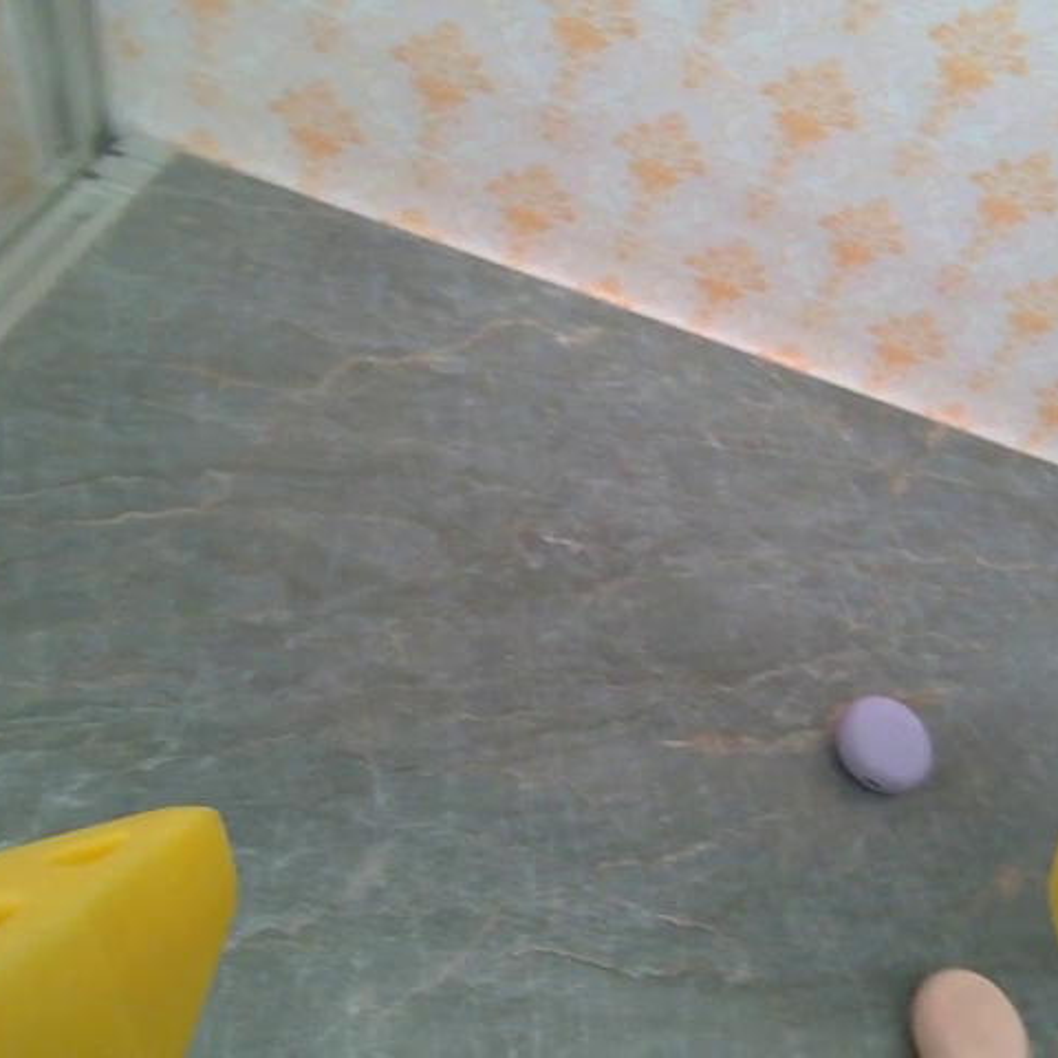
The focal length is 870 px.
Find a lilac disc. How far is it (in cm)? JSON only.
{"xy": [884, 739], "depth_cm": 42.9}
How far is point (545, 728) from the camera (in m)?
0.394
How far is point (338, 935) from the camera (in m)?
0.316
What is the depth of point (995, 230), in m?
0.564
